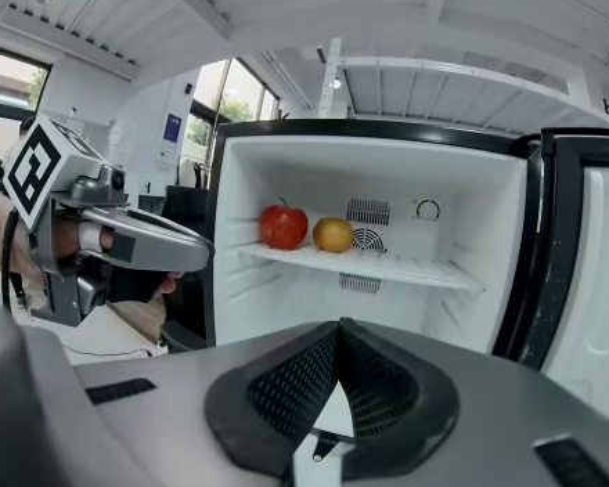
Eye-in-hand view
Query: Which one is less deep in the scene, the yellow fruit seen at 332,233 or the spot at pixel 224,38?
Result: yellow fruit seen at 332,233
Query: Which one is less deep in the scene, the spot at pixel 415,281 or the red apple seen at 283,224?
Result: spot at pixel 415,281
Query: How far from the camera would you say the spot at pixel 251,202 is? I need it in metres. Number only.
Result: 0.331
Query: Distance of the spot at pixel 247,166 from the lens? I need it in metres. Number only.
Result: 0.300
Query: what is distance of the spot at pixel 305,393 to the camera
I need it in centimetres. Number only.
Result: 8.1
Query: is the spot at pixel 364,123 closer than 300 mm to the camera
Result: yep
